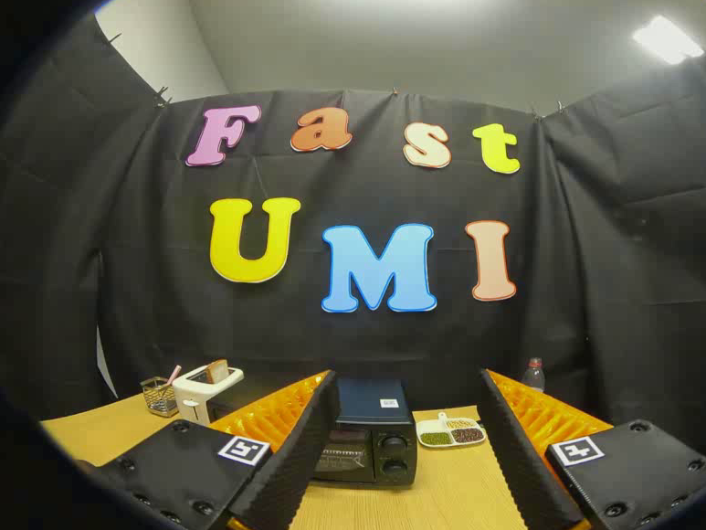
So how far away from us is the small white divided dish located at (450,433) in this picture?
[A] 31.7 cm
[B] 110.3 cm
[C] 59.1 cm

[C]

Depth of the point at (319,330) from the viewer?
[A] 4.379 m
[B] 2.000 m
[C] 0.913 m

[C]

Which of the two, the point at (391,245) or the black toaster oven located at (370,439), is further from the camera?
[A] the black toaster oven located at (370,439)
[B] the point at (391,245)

[B]

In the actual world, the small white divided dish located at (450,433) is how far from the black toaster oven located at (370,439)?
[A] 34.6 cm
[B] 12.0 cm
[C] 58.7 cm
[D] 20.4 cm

[A]

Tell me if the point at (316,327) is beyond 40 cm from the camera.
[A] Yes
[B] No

[A]

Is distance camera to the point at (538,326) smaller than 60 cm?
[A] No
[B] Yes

[A]

